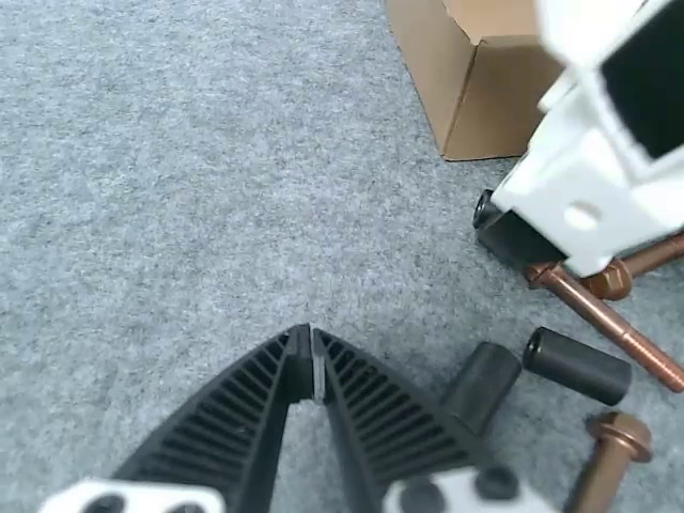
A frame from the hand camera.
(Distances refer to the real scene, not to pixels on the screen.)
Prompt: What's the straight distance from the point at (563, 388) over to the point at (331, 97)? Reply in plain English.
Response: The point at (331, 97) lies at a distance from the point at (563, 388) of about 18.9 centimeters.

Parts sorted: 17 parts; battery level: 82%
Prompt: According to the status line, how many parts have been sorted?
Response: According to the status line, 17 parts have been sorted.

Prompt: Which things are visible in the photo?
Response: The photo shows copper-coloured bolts, black cylindrical sleeves, a cardboard box, a white and black device, and black gripper fingers on a grey felt-like surface.

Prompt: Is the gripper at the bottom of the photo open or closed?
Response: It appears closed.

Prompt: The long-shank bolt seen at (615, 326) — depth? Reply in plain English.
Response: The estimated depth of the long-shank bolt seen at (615, 326) from the camera is 19.5 centimeters.

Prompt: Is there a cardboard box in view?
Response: Yes, a cardboard box is in view.

